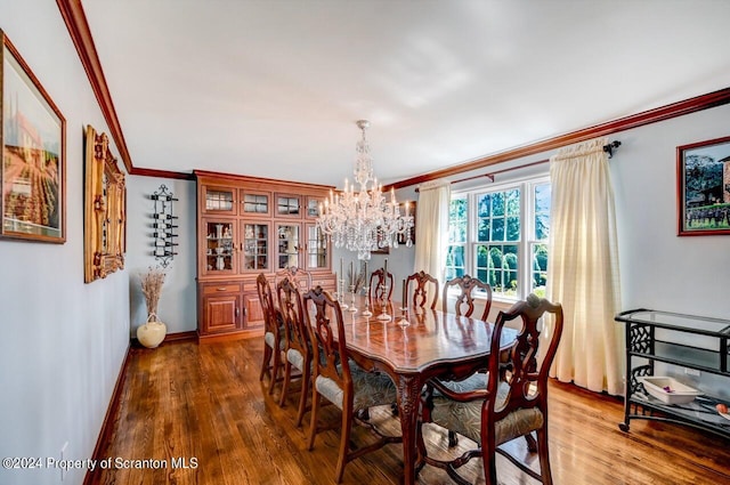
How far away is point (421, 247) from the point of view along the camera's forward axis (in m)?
5.04

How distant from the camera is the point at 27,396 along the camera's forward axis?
112 centimetres

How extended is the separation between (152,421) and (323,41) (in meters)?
3.00

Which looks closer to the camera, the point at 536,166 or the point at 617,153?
the point at 617,153

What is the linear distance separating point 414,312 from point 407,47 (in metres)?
2.17

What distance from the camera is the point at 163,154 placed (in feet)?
13.2

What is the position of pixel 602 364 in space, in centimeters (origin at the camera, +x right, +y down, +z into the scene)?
(217, 111, 303)

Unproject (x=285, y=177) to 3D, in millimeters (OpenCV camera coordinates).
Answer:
(-1261, -1034, 5293)

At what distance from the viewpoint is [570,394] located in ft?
10.2

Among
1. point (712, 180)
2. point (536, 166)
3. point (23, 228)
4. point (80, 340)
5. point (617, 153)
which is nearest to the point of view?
point (23, 228)

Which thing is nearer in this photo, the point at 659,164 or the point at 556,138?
the point at 659,164

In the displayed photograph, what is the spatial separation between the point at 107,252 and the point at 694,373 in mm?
4608

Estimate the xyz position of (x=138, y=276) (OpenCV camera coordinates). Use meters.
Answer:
(-3.23, 0.49, 4.75)

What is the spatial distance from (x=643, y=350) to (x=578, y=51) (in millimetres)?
2391

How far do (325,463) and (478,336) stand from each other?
4.24 ft

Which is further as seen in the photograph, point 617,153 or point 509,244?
point 509,244

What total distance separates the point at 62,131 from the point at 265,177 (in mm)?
3841

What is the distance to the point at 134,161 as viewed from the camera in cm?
435

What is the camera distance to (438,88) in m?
2.36

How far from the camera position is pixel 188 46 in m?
1.87

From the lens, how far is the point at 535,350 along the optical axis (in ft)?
5.54

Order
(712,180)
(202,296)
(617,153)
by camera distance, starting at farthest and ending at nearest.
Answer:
(202,296) > (617,153) > (712,180)

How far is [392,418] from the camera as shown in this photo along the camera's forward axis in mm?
2662
